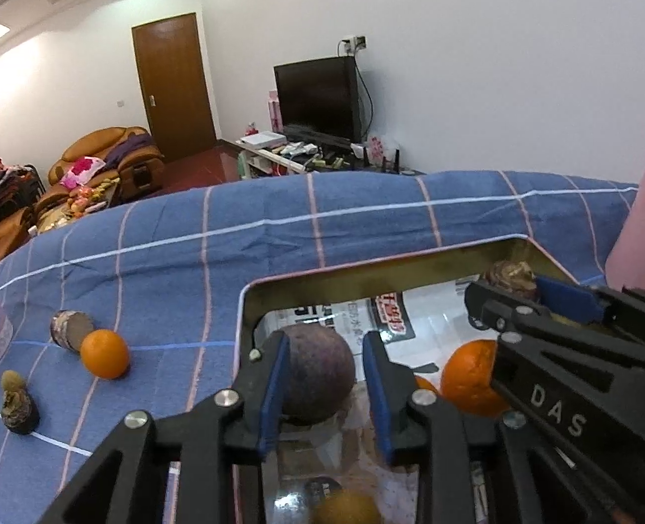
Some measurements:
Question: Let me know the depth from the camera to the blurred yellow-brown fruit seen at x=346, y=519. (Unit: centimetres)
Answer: 9.7 centimetres

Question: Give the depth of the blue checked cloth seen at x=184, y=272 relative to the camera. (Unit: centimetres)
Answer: 22.6 centimetres

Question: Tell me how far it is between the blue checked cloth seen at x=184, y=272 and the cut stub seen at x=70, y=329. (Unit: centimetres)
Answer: 11.5 centimetres

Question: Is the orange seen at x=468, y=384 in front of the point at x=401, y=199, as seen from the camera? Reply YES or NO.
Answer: YES

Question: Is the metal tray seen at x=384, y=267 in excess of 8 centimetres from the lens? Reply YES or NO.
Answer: YES

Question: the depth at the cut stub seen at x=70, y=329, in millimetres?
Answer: 179 millimetres

